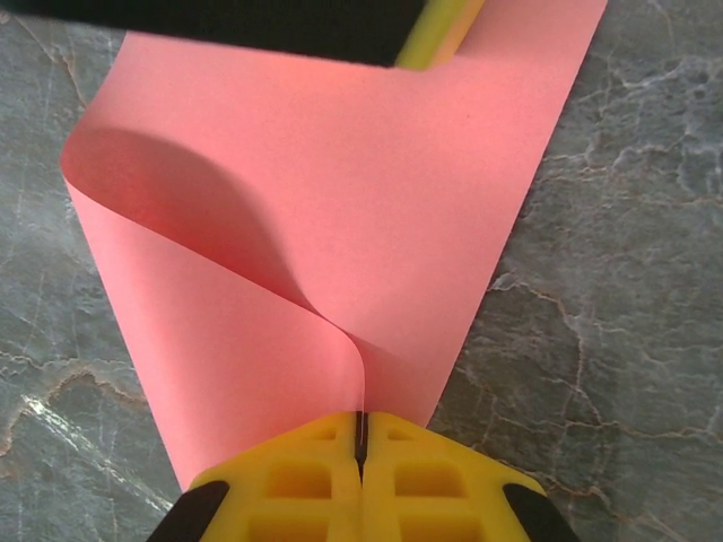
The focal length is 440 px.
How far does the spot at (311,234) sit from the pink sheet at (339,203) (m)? 0.009
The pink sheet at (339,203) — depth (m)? 0.091
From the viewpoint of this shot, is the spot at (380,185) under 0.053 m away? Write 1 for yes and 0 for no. 0
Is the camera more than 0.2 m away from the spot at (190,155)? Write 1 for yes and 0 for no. 0
